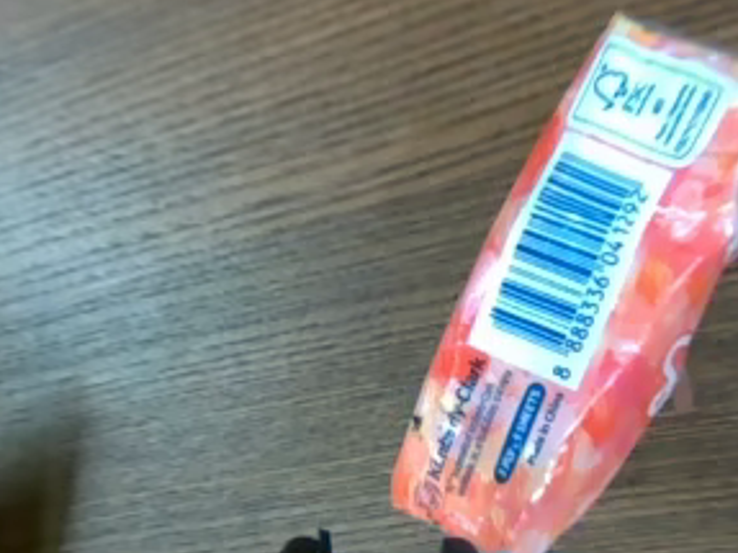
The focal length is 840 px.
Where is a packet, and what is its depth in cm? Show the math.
Position in the image: (636, 209)
Edge pixels: (488, 236), (687, 345)
Apparent size = √((687 - 488)² + (345 - 236)²) = 227 px
Physical size ≈ 3.0 cm
Depth = focal length × physical size / apparent size = 840 × 3.0 / 227 = 11.1 cm
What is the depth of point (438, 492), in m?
0.113
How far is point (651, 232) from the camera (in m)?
0.104
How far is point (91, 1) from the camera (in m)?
0.189
